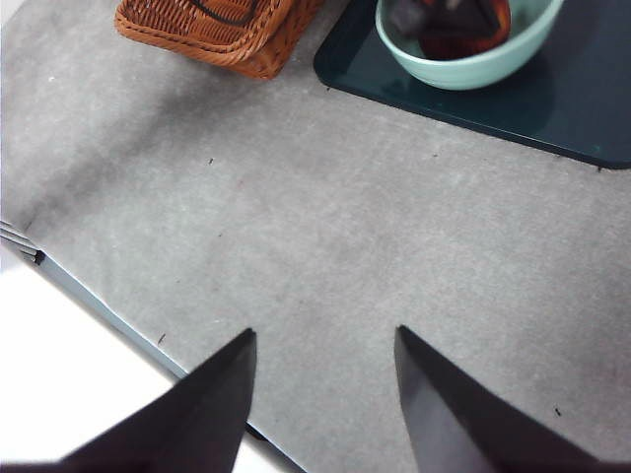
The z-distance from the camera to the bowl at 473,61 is 268 millimetres.
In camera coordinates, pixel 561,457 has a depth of 66 millimetres.
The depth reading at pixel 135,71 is 490 millimetres.
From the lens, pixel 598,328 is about 248 millimetres away.
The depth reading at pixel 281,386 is 299 millimetres.
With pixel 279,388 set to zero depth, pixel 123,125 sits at 163 millimetres.
